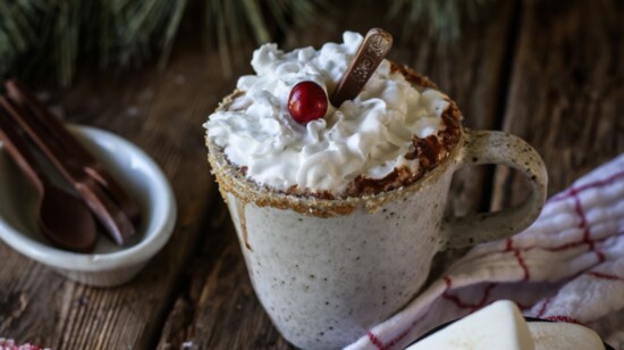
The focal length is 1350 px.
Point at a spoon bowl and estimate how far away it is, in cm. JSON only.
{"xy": [66, 221], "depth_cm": 53.4}
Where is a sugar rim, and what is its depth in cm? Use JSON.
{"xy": [314, 202], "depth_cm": 42.6}
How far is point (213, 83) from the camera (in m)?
0.64
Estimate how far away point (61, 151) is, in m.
0.55
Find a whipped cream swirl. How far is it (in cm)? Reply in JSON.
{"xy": [329, 136], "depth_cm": 43.8}
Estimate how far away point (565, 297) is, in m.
0.49
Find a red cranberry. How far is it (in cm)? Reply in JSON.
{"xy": [306, 102], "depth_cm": 43.5}
